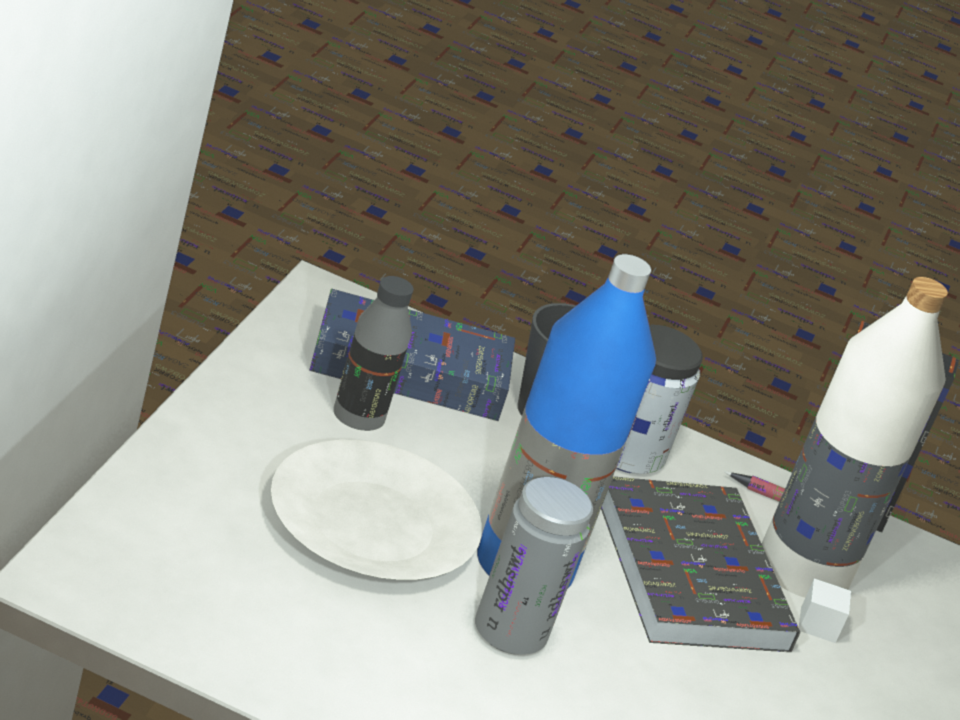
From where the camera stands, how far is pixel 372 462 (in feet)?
6.425

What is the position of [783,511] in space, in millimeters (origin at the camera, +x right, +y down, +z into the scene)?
(269, 134, 1974)

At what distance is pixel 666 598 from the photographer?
74.39 inches

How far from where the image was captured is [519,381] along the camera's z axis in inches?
84.56

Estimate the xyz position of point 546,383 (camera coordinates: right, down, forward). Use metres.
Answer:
(0.053, 0.019, 1.790)

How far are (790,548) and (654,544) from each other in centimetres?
12.4

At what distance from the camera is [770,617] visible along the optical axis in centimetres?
190.6

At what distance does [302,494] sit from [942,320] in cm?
280.8

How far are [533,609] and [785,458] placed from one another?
7.193ft

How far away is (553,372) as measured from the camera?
5.842 ft

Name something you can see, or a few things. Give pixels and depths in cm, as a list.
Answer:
- bottle (581, 400): 177.3 cm
- jar (534, 565): 175.8 cm

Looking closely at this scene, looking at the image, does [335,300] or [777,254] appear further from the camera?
[777,254]

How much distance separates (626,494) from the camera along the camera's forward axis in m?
1.998

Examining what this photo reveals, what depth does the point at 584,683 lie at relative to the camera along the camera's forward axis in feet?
5.939

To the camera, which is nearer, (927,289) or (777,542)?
(927,289)

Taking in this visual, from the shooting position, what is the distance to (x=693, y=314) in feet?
13.915

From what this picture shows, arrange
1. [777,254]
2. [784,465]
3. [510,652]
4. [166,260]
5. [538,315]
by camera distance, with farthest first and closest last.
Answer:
1. [777,254]
2. [784,465]
3. [166,260]
4. [538,315]
5. [510,652]

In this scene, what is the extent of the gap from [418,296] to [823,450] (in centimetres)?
216.4
